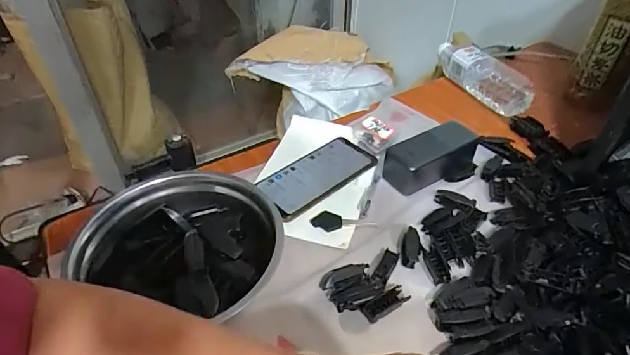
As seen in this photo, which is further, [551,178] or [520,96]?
[520,96]

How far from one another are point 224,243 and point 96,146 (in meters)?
1.053

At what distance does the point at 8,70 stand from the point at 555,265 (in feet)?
8.606

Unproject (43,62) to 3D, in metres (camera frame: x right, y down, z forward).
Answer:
(-0.705, -0.299, 1.054)

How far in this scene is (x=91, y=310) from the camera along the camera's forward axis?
262 mm

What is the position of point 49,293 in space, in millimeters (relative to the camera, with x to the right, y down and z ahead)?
(-172, 75, 263)

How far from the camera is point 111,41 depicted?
110.6cm

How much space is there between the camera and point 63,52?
1047mm

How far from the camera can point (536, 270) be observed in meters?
0.415

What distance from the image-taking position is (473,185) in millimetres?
541

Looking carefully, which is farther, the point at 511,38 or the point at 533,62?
the point at 511,38

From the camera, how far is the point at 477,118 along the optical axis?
64.8 centimetres

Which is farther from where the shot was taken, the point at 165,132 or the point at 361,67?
the point at 165,132

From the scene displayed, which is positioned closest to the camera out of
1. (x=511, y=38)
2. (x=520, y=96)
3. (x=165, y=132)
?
(x=520, y=96)

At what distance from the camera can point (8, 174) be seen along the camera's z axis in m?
1.458

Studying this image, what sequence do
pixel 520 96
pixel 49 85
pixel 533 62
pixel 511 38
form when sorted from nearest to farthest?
1. pixel 520 96
2. pixel 533 62
3. pixel 511 38
4. pixel 49 85

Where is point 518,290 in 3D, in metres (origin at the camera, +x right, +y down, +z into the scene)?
(0.203, 0.113, 0.406)

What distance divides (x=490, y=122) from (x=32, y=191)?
5.124ft

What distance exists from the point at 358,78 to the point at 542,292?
87.1 cm

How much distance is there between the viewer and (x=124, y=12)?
114.3cm

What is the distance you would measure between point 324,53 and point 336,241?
805 millimetres

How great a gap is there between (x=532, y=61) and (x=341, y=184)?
0.541 m

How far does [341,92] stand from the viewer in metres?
1.173
